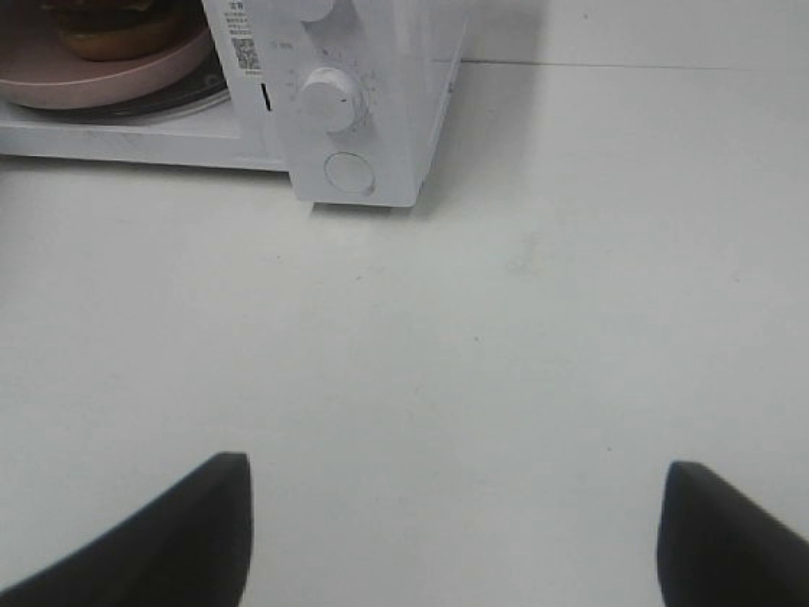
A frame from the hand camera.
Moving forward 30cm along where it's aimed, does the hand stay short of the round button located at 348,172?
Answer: yes
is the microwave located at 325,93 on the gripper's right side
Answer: no
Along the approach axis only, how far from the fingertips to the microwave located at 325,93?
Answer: I'd say 0.373m.
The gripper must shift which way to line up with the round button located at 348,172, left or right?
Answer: That's left.
